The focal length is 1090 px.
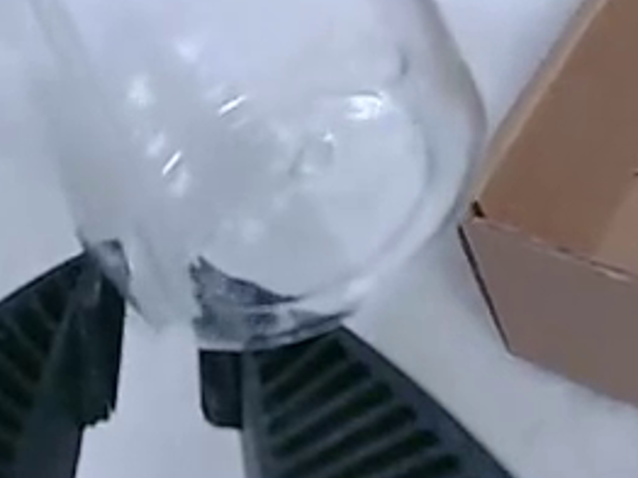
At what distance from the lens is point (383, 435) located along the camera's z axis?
0.104m

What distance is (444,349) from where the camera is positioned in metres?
0.270

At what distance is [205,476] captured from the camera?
0.886 feet

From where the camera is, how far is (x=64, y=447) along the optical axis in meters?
0.115

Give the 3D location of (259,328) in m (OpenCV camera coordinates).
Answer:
(-0.007, 0.010, 0.123)

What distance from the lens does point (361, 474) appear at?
99mm

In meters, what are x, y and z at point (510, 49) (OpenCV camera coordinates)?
(0.058, -0.058, 0.339)

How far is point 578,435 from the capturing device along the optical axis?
9.84 inches

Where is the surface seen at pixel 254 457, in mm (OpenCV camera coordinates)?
(-6, 20, 104)

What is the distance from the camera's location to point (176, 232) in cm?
12.6

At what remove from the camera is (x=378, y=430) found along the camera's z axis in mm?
105

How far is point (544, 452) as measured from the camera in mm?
251

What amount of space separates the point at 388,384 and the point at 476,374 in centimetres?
15.6
